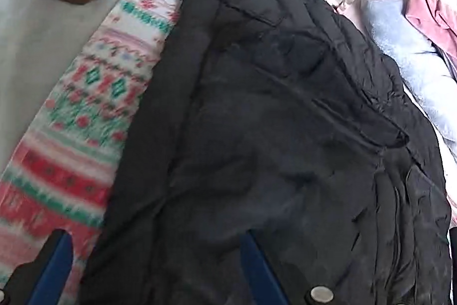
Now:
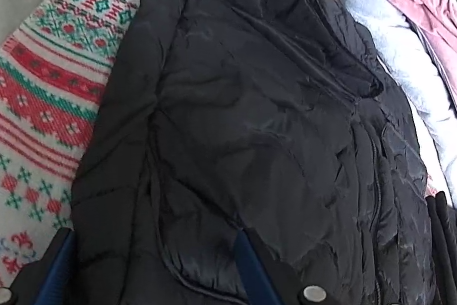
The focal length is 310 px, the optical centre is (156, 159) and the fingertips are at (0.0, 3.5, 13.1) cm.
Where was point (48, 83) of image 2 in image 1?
[63, 193]
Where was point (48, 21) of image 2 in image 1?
[60, 115]
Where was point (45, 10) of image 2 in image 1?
[56, 101]
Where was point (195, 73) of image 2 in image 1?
[207, 156]
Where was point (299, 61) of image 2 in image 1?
[322, 119]
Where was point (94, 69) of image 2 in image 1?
[110, 170]
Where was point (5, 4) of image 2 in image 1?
[13, 93]
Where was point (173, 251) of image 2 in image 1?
out of view
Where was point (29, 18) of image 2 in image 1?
[40, 113]
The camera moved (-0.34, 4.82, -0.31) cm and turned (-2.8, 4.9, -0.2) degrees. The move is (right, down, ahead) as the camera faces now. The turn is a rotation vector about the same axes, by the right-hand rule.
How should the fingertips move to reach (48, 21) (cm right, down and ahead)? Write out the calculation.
In image 1: (60, 115)
Lens distortion: too large to triangulate
Depth by eye ≈ 16.2 cm
Right of the camera ≈ -6.4 cm
Down from the camera ≈ -8.1 cm
Offset = (right, down, depth) − fingertips = (-6.4, -8.1, 16.2) − (0.0, 3.5, 13.1) = (-6.4, -11.6, 3.1) cm
Would the fingertips close on that exact spot? no
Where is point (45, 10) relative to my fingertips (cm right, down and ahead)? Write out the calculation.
In image 1: (56, 101)
Lens distortion: too large to triangulate
Depth by eye ≈ 16.4 cm
Right of the camera ≈ -6.8 cm
Down from the camera ≈ -9.0 cm
Offset = (right, down, depth) − fingertips = (-6.8, -9.0, 16.4) − (0.0, 3.5, 13.1) = (-6.8, -12.5, 3.3) cm
Would the fingertips close on that exact spot? no
